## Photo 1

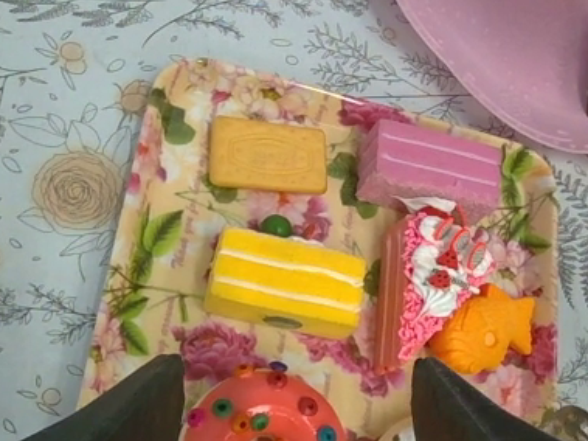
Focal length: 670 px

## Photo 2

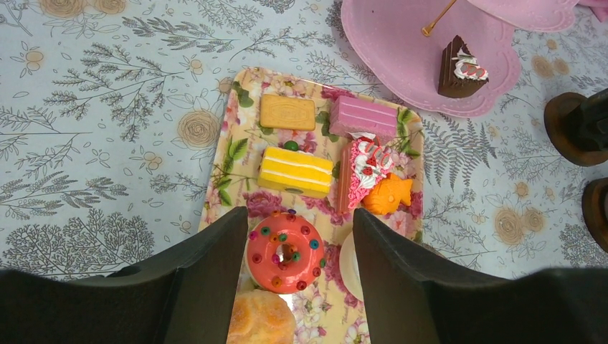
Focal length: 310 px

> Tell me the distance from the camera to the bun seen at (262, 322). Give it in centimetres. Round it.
23
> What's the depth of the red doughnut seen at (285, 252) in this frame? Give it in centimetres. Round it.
26
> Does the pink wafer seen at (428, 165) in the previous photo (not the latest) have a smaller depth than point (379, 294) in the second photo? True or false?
False.
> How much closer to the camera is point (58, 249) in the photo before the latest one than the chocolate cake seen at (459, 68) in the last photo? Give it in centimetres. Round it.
6
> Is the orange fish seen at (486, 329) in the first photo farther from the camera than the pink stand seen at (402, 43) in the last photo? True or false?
False.
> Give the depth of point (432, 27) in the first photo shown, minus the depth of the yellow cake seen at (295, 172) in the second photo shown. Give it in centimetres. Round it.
10
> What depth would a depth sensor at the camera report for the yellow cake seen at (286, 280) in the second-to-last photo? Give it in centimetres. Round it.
28
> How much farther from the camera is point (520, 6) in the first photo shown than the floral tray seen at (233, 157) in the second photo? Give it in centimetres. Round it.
12
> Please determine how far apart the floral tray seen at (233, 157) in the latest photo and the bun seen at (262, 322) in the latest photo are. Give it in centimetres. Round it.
15
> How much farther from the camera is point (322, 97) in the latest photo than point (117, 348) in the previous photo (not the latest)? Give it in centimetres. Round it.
6
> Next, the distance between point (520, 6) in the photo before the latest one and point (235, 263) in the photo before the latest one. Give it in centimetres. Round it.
25
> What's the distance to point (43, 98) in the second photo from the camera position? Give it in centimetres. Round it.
27
